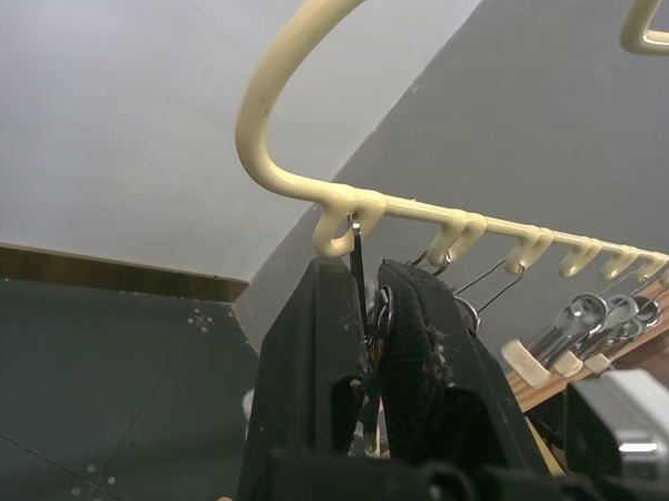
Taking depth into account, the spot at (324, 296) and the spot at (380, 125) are 97.5 centimetres apart.
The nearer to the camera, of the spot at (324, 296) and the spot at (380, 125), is the spot at (324, 296).
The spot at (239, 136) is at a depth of 8.6 centimetres.
